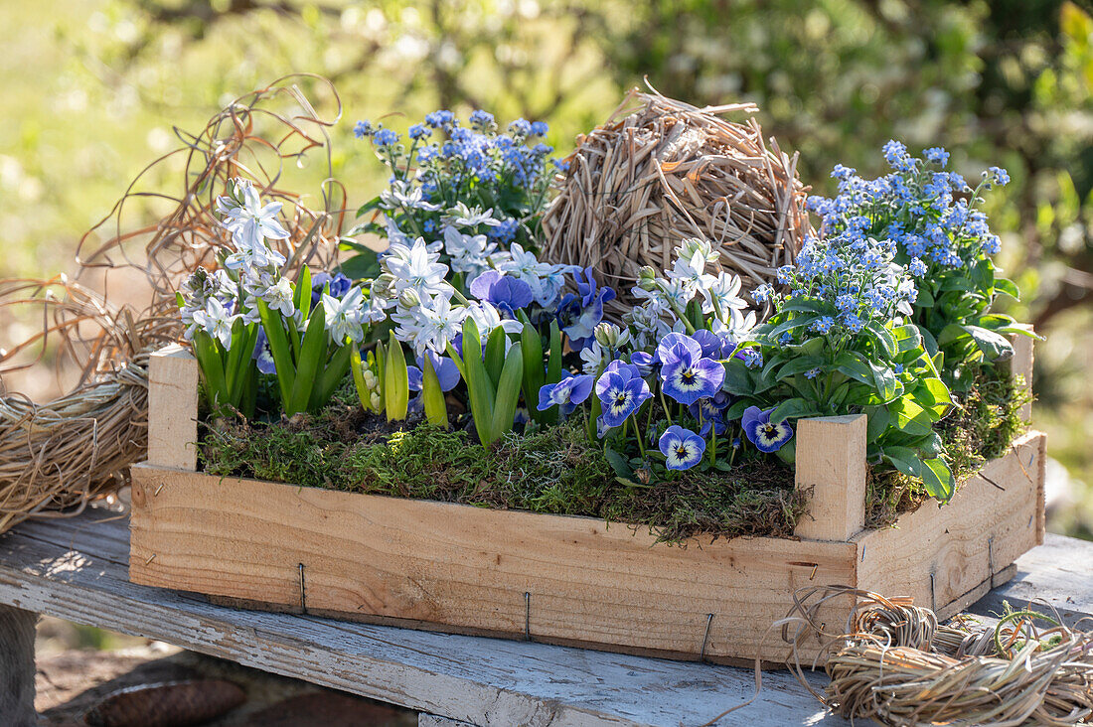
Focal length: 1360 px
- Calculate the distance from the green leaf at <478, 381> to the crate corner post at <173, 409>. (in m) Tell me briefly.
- Somewhere around 0.178m.
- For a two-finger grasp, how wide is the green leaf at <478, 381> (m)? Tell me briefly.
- I'd say 0.013m.
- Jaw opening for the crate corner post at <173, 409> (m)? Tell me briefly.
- 0.027m or so.
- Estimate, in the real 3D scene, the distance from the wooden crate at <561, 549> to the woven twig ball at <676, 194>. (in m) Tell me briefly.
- About 0.232m.
